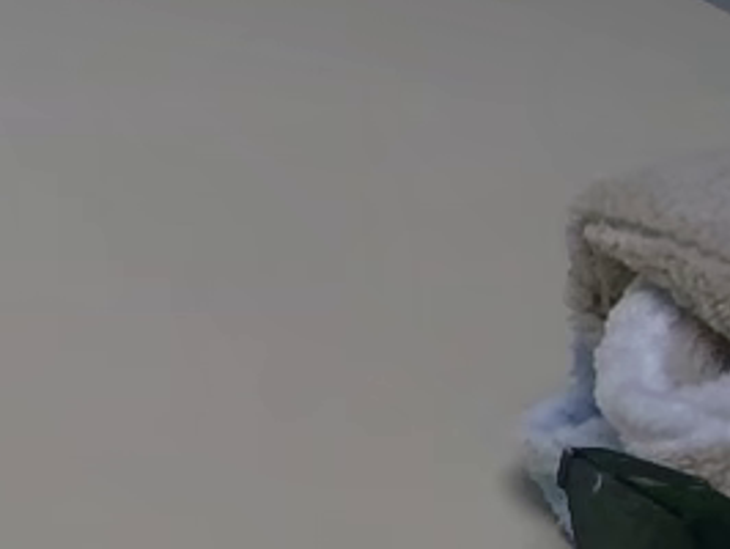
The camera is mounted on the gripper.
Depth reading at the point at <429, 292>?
28 cm

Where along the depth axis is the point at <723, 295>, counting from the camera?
16 cm

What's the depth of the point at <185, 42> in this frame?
46 cm

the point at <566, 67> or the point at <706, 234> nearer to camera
The point at <706, 234>

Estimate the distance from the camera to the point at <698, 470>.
15 cm

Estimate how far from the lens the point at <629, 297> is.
17 cm

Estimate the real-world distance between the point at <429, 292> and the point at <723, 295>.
13 cm

